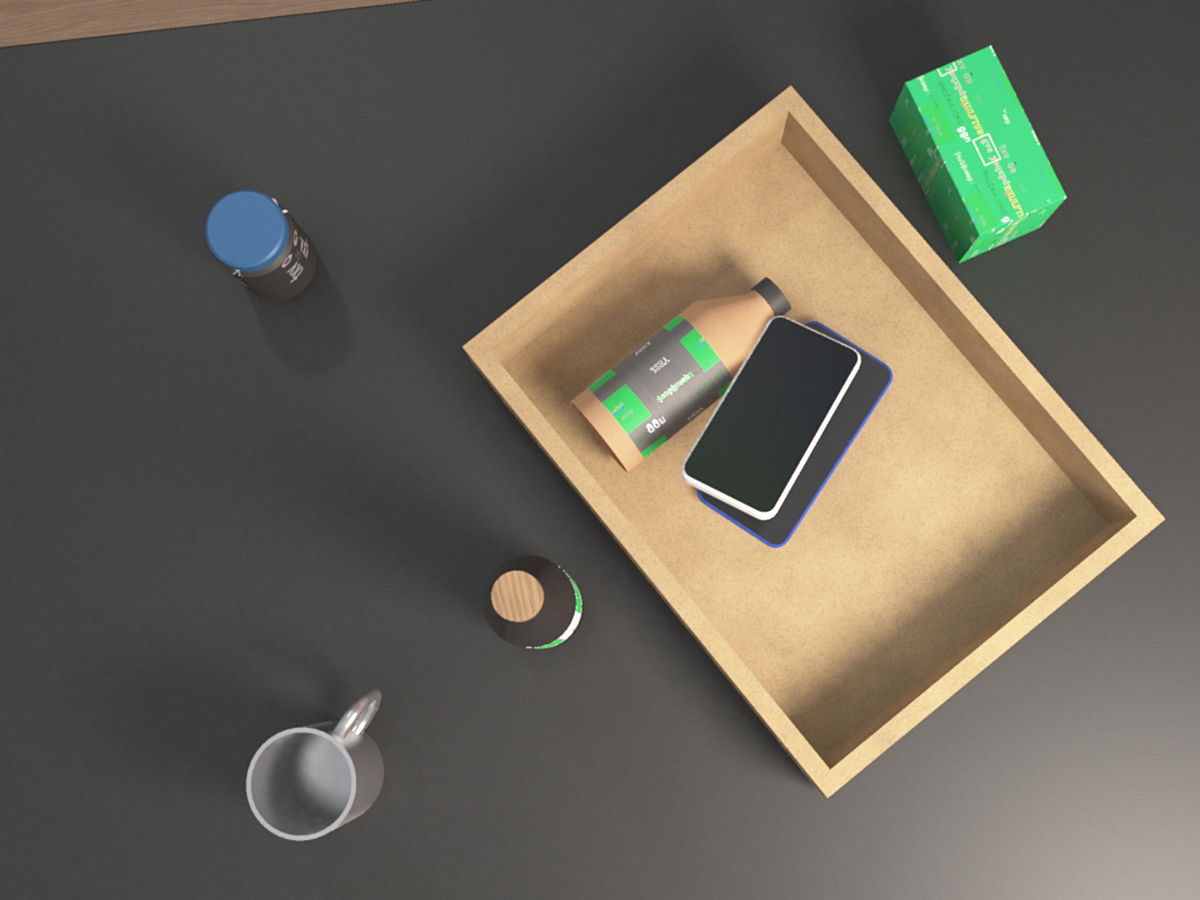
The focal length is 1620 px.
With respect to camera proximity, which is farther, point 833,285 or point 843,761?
point 833,285

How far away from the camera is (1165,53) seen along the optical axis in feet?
4.024

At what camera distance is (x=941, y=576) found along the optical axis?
118.0 centimetres

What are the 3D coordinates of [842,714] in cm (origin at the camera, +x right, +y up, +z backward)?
(17.5, -19.1, -116.9)

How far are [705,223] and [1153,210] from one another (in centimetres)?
33.5

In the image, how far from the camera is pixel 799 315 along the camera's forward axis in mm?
1208

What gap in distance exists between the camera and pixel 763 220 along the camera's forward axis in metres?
1.218

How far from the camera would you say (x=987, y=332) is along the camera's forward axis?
112.8 cm

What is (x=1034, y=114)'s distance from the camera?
4.016 feet

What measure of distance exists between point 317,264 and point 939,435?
1.589 ft

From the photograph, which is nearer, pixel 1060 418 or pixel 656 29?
pixel 1060 418

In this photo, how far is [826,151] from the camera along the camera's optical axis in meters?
1.149

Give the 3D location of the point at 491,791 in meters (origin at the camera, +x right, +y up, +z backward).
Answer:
(-0.079, -0.248, -1.174)

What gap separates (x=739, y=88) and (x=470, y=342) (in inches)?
11.69

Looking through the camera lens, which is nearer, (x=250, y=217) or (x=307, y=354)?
(x=250, y=217)

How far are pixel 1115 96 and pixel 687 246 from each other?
1.128 ft

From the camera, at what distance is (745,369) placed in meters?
1.141

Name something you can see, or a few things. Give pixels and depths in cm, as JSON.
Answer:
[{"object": "bottle", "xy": [676, 373], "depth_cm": 113.9}, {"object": "mug", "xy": [317, 774], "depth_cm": 117.6}]
